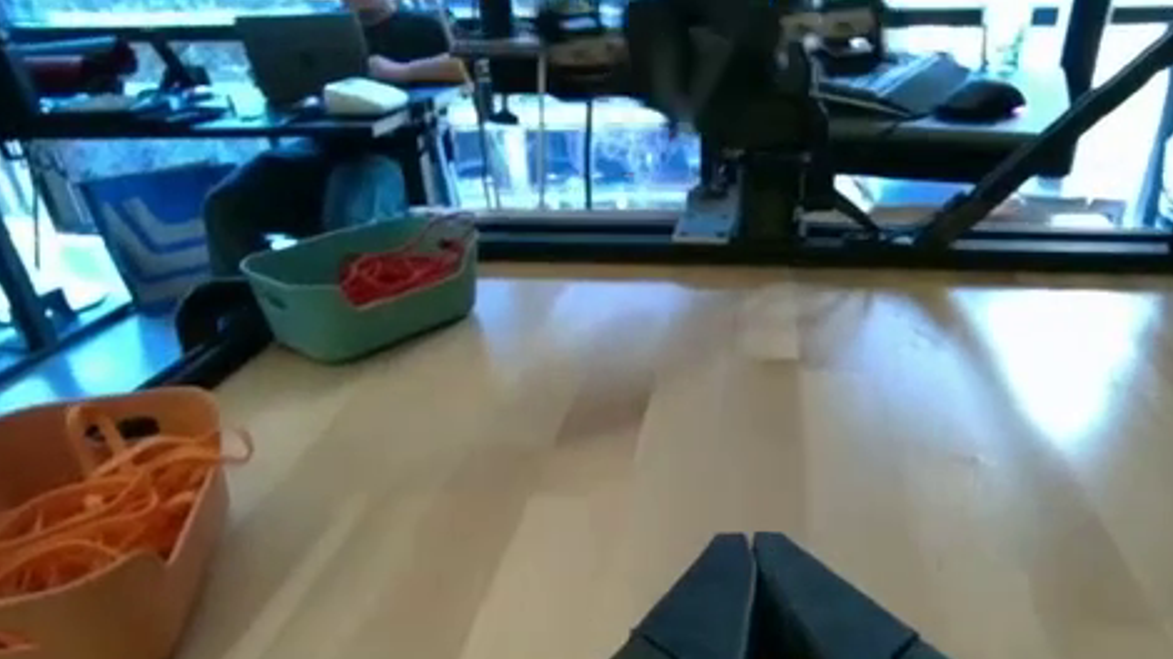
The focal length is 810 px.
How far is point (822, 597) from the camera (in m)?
0.085
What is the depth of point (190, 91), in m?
2.086
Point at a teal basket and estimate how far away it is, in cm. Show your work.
Position in the image: (323, 325)
Edge pixels: (269, 316), (475, 257)
Size in pixels = √((475 − 269)² + (316 − 257)²) = 214 px
True size ≈ 14.5 cm
Distance = focal length × true size / size in pixels = 810 × 14.5 / 214 = 54.9 cm
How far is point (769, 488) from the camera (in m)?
0.410
